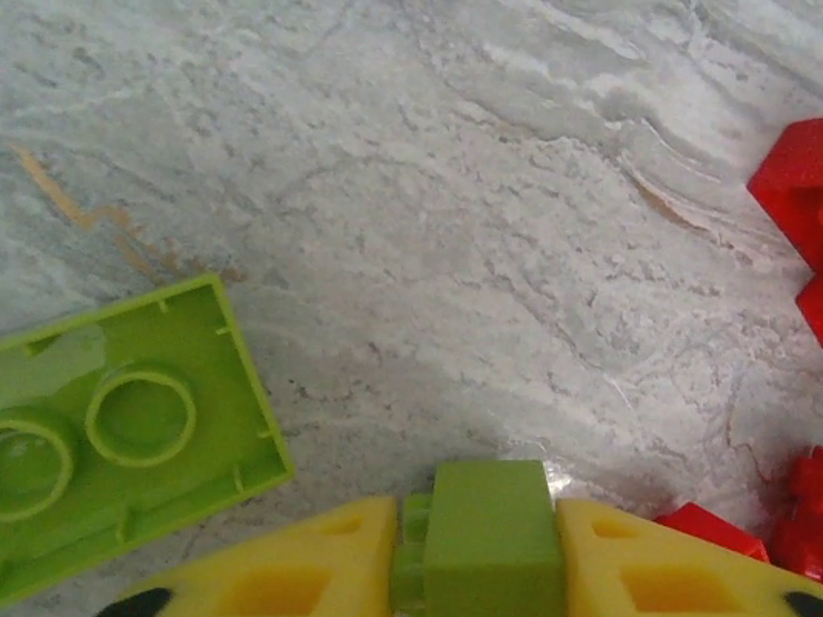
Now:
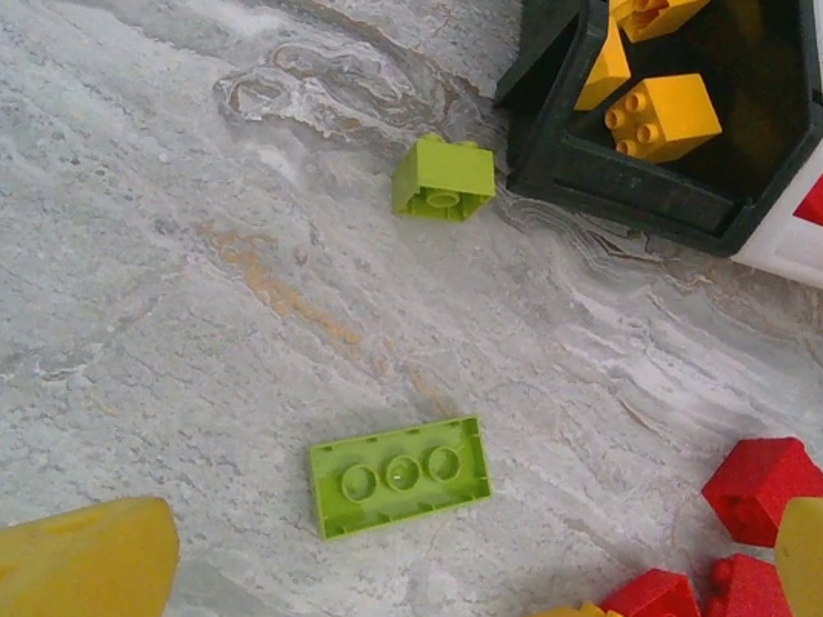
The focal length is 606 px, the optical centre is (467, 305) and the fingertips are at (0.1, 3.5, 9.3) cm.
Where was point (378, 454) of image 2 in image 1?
out of view
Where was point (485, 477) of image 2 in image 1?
[268, 431]
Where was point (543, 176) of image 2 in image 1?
out of view
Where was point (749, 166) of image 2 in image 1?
out of view
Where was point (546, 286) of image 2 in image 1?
out of view
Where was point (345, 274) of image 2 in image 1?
out of view
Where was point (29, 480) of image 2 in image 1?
out of view
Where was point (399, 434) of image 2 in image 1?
[0, 360]
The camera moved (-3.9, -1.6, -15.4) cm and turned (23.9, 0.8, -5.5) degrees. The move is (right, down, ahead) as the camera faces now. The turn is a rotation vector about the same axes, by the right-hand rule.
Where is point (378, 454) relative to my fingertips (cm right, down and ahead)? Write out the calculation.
Match in image 1: out of view, so can't triangulate
Estimated depth: about 21.7 cm
Right of the camera = (x - centre x) * depth / focal length = (378 - 467) * 21.7 / 606 = -3.2 cm
Down from the camera = (y - centre y) * depth / focal length = (454 - 305) * 21.7 / 606 = 5.3 cm
Offset = (right, down, depth) - fingertips = (-3.2, 5.3, 21.7) - (0.1, 3.5, 9.3) = (-3.3, 1.8, 12.4) cm
If I closed now, would that point be between the fingertips? no
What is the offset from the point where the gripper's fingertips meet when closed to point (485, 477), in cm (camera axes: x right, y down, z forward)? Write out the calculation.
Match in image 1: (268, 431)
Lens distortion: small
With the camera's turn undone = (268, 431) rotated by (-23.9, -0.8, 5.5) degrees = (191, 714)
Shift in x = 191 - 485 = -294 px
Pixels from centre = 191 - 467 = -276 px
Depth = (focal length * move right - pixels from centre * move ahead) / shift = (606 * (-3.9) - (-276) * (-15.4)) / (-294) = (-2363.4 - 4250.4) / (-294) = -6613.8 / (-294) = 22.5 cm
Right of the camera = (x - centre x) * depth / focal length = (485 - 467) * 22.5 / 606 = 0.7 cm
Down from the camera = (y - centre y) * depth / focal length = (477 - 305) * 22.5 / 606 = 6.4 cm
Offset = (right, down, depth) - fingertips = (0.7, 6.4, 22.5) - (0.1, 3.5, 9.3) = (0.6, 2.9, 13.2) cm
If I closed now, would that point be between the fingertips? no
